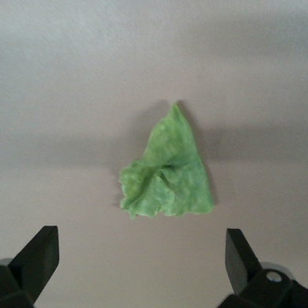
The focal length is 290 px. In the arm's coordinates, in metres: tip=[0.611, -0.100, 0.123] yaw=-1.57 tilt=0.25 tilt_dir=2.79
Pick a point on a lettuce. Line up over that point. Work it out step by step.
Lettuce: at (168, 174)
Going straight down, the gripper lands at: (160, 160)
Gap right in the image ≈ 0.008 m
Gap up in the image ≈ -0.014 m
Image right, in the arm's axes = (cos(yaw), sin(yaw)) = (cos(-1.57), sin(-1.57)) = (0.001, -1.000)
Image up, in the arm's axes = (-sin(yaw), cos(yaw)) = (1.000, 0.001)
Move = gap right × image right + gap up × image up = 0.008 × (0.001, -1.000) + (-0.014) × (1.000, 0.001) = (-0.014, -0.008) m
Target = tip + move = (0.611, -0.100) + (-0.014, -0.008) = (0.597, -0.108) m
Distance to move = √((-0.014)² + (-0.008)²) = 0.016 m
Already lined up (within 0.02 m)? 0.016 < 0.02, so yes
